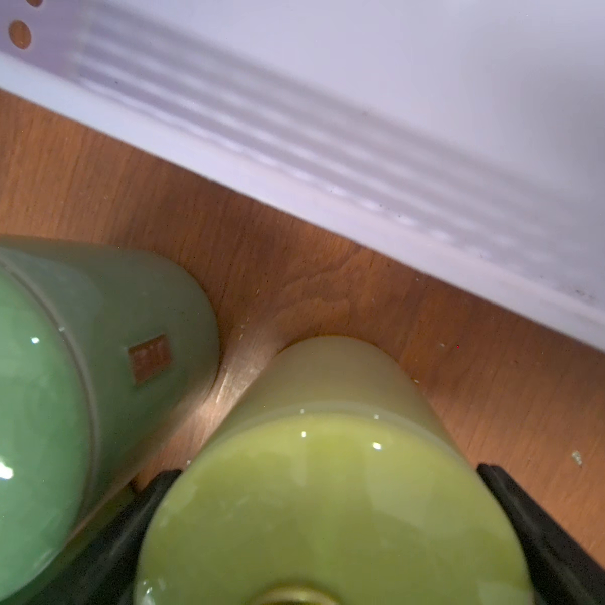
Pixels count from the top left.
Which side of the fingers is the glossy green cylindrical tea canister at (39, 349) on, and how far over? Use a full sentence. The lateral shift required before the jaws line up with the glossy green cylindrical tea canister at (39, 349) is 0.058 m left.
